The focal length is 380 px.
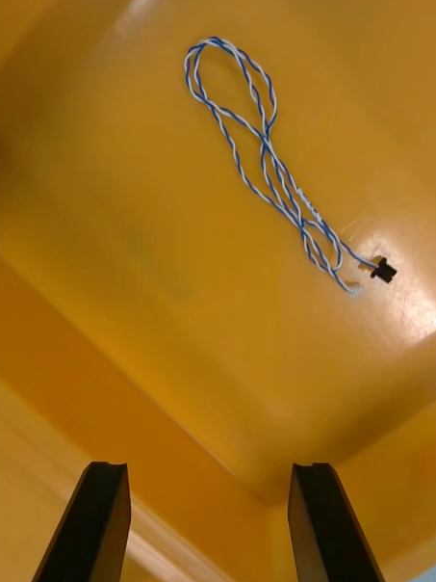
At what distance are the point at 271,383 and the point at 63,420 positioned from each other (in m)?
0.120

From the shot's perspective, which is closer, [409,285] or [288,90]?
[288,90]

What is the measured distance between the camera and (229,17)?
0.576 feet

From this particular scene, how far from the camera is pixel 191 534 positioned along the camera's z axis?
195 mm

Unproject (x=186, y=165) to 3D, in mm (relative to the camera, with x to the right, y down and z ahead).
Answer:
(-16, -65, 196)

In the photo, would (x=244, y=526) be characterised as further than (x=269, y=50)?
Yes

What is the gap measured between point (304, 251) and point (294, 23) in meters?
0.109

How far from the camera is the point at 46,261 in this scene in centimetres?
21.5

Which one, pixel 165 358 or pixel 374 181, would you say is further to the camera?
pixel 165 358

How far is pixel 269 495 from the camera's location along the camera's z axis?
0.855 feet

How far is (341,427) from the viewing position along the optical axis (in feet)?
0.793

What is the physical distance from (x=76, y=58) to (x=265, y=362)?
0.191m

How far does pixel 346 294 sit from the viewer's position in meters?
0.214

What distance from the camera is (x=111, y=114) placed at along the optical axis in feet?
0.623

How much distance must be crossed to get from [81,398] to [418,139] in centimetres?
21.6

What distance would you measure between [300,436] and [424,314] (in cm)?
10.7

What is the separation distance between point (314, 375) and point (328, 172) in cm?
11.7

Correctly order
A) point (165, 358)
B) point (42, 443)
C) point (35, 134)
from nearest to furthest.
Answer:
point (42, 443) < point (35, 134) < point (165, 358)

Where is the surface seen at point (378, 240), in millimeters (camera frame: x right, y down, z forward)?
(86, -27, 204)

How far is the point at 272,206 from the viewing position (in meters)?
0.201

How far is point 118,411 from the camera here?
212mm

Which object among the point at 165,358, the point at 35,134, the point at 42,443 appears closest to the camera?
the point at 42,443

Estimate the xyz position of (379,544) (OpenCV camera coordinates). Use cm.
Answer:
(8.5, 13.4, 20.0)
